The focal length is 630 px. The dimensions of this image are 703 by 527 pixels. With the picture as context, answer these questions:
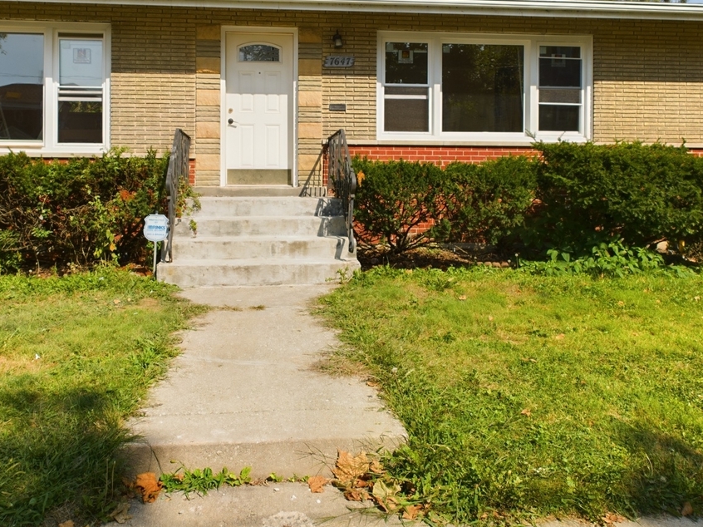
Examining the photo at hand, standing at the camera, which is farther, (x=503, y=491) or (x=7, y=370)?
(x=7, y=370)

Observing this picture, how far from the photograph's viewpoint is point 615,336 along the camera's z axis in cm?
495

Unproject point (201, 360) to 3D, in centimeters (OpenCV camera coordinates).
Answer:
(-101, 64, 428)

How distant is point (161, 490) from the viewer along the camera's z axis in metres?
2.75

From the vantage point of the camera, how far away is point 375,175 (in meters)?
7.19

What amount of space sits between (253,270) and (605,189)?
392 cm

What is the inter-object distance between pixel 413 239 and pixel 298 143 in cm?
256

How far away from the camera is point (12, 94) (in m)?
8.69

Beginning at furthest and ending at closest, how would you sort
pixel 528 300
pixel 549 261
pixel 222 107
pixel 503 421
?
pixel 222 107 → pixel 549 261 → pixel 528 300 → pixel 503 421

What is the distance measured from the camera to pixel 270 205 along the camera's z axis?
321 inches

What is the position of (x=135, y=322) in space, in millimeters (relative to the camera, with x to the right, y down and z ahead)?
(-1729, 457, 5022)

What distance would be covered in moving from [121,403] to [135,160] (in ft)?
14.5

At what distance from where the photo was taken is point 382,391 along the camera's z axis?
12.3ft

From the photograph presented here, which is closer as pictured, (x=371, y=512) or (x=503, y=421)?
(x=371, y=512)

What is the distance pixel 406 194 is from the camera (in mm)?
7162

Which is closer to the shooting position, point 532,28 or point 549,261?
point 549,261

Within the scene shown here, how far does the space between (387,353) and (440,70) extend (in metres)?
6.35

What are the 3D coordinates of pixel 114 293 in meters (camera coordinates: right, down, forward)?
(-2.32, 0.29, 6.11)

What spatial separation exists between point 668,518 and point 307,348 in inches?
98.1

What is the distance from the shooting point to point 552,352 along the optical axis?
449cm

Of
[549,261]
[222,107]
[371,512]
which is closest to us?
[371,512]

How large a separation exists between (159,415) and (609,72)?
8977 mm

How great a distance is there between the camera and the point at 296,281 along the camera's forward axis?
6869mm
